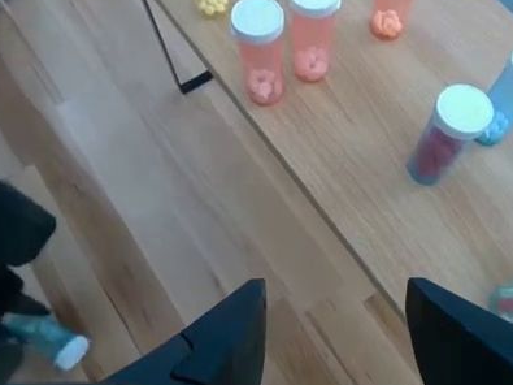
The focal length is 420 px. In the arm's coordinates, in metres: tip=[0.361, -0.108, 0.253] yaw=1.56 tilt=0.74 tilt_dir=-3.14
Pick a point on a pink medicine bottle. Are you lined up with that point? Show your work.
Pink medicine bottle: at (259, 21)
Where the gripper would land if it went straight down: (319, 361)
Offset right in the image ≈ -0.034 m
Offset up in the image ≈ 0.147 m
Image right, in the arm's axes = (cos(yaw), sin(yaw)) = (cos(1.56), sin(1.56)) = (0.011, 1.000)
Image up, in the arm's axes = (-sin(yaw), cos(yaw)) = (-1.000, 0.011)
Move = offset right × image right + offset up × image up = -0.034 × (0.011, 1.000) + 0.147 × (-1.000, 0.011) = (-0.147, -0.032) m
Goal = tip + move = (0.361, -0.108) + (-0.147, -0.032) = (0.214, -0.140) m
Length of the move = √((-0.147)² + (-0.032)²) = 0.150 m
Lined up (within 0.02 m)? 0.150 ≥ 0.02, so no
